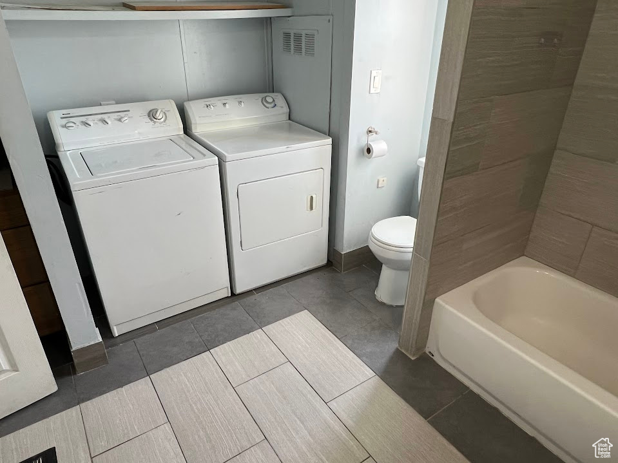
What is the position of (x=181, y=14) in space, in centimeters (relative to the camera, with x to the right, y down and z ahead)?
(-63, -107, 210)

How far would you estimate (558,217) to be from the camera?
200cm

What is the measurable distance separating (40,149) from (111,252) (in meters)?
0.59

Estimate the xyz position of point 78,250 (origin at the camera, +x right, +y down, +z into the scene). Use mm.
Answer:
(-1328, 111, 2469)

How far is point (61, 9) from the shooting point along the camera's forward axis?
189cm

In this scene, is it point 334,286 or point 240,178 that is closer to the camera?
point 240,178

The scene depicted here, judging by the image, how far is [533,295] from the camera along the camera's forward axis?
81.7 inches

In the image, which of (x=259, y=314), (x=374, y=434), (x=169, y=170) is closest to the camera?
(x=374, y=434)

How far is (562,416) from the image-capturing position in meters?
1.49

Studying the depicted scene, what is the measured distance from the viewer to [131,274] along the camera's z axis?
6.73 feet

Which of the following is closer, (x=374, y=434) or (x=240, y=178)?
(x=374, y=434)

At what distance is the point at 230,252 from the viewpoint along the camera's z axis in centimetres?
234

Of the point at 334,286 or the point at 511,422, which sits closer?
the point at 511,422

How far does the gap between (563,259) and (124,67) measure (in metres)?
2.45

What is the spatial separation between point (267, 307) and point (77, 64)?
5.30ft

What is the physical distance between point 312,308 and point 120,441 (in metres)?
1.10

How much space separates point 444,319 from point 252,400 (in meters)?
0.89

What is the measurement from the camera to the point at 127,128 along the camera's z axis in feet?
7.42

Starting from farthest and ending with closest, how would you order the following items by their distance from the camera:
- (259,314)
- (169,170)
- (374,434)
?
(259,314) → (169,170) → (374,434)

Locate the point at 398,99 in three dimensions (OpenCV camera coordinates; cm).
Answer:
(50, -74, 241)

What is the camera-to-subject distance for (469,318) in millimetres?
1749

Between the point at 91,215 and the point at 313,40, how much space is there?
1.45m

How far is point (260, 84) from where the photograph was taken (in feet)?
9.09
